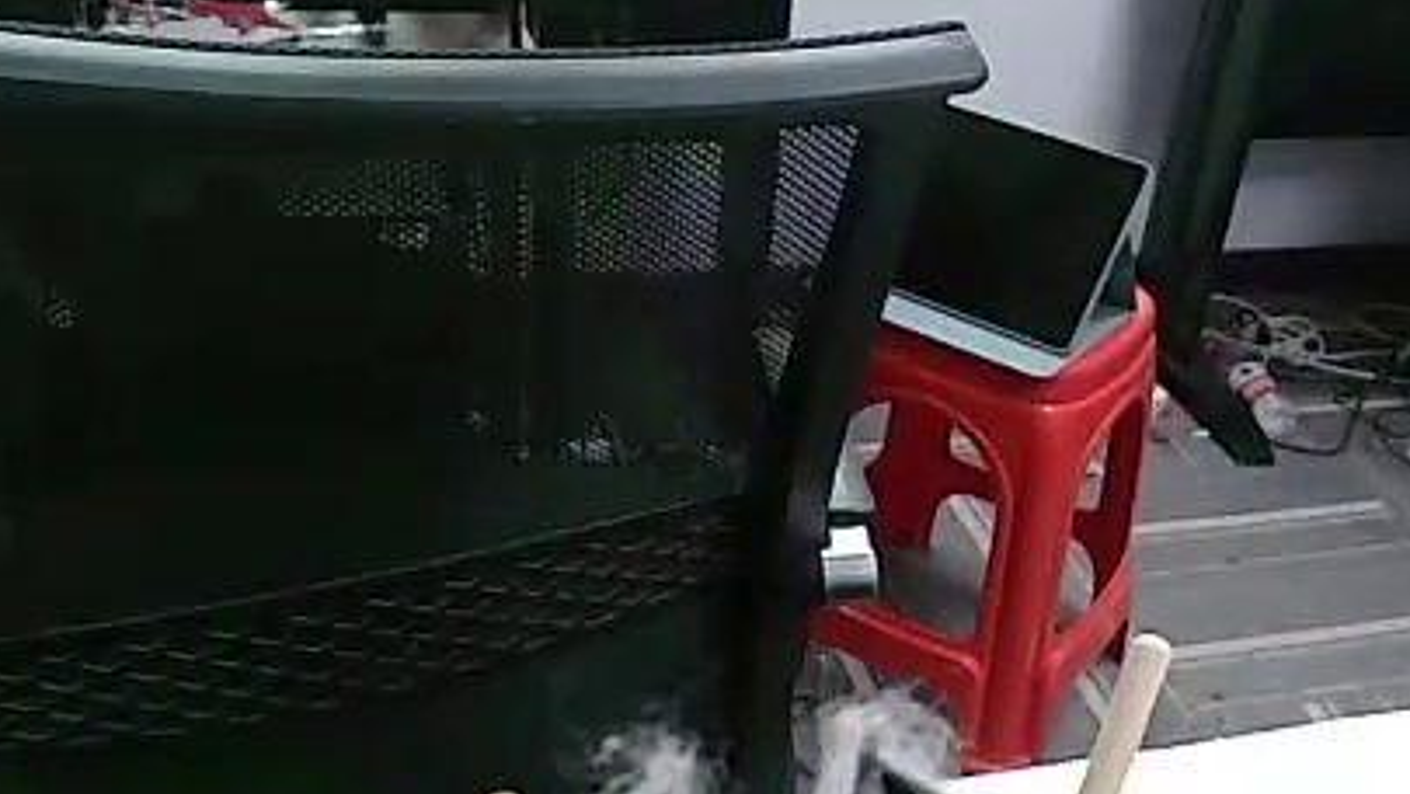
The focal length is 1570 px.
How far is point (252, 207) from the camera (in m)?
0.558
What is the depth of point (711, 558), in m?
0.749
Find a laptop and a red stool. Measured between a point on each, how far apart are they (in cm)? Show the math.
Laptop: pixel (1028, 224), depth ≈ 140.0 cm
Red stool: pixel (1004, 677), depth ≈ 153.9 cm
Difference across the image ≈ 41.9 cm
Depth difference = 153.9 - 140.0 = 13.9 cm
Total distance = √(difference across the image² + depth difference²) = √(41.9² + 13.9²) = 44.1 cm
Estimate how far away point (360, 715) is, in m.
0.729
